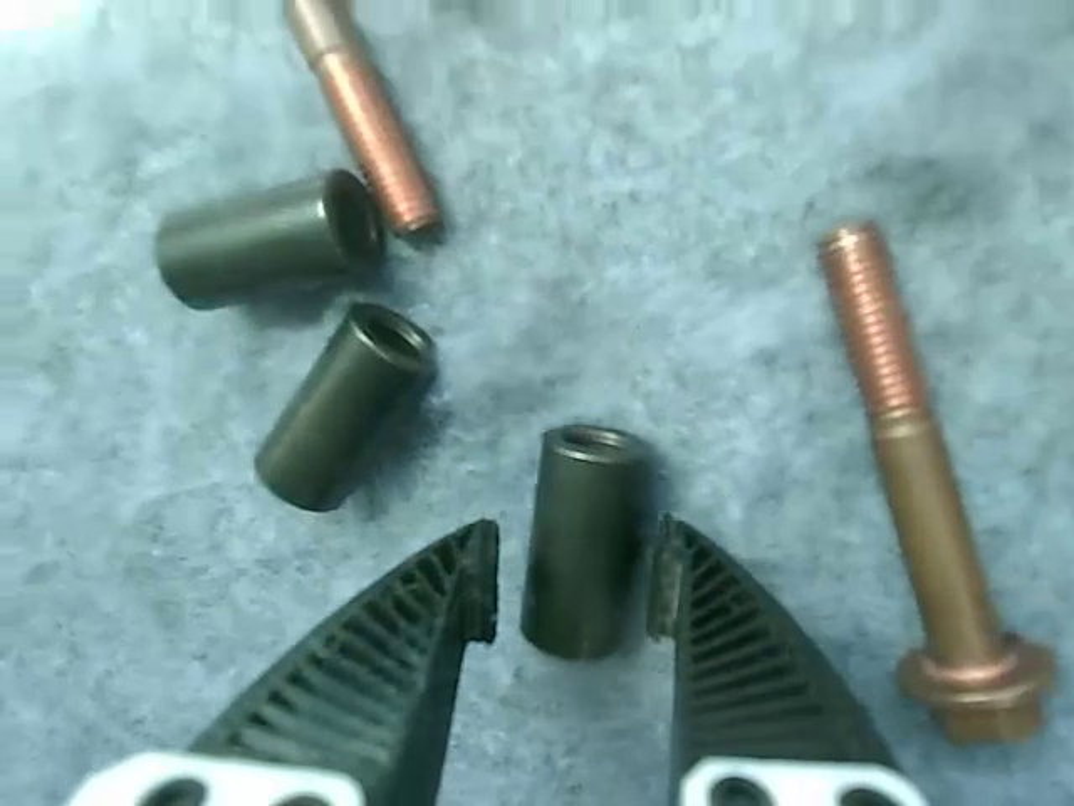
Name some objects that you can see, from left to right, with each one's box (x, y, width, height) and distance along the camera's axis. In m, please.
- dark metal cylinder: [156, 170, 228, 139], 0.117 m
- dark metal cylinder: [255, 304, 180, 208], 0.120 m
- copper bolt: [285, 0, 156, 235], 0.117 m
- dark metal cylinder: [520, 425, 131, 235], 0.114 m
- copper bolt: [819, 223, 237, 519], 0.104 m

